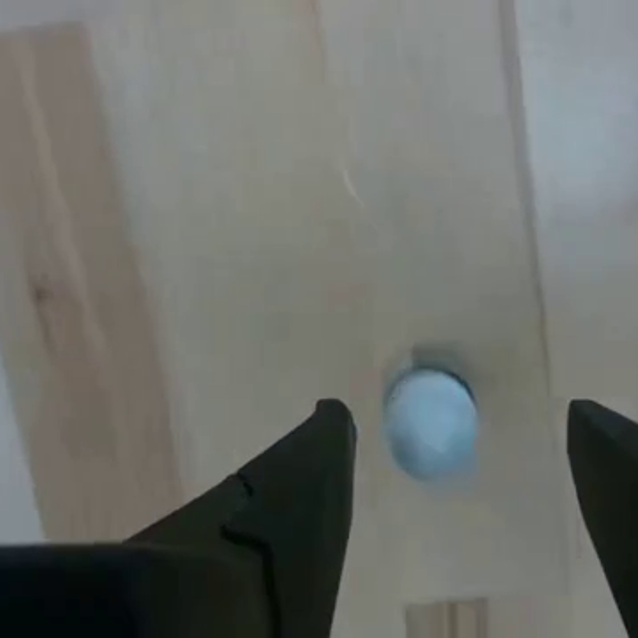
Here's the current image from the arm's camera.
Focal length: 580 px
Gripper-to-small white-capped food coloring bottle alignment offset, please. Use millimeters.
6 left and 0 down
